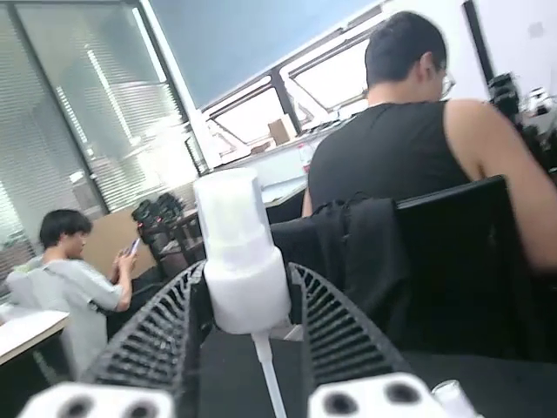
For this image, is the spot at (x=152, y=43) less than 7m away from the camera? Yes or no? Yes
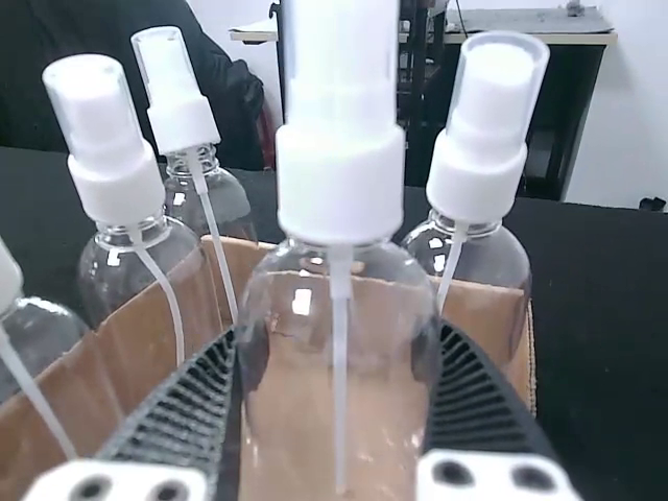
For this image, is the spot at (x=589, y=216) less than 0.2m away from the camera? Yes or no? No
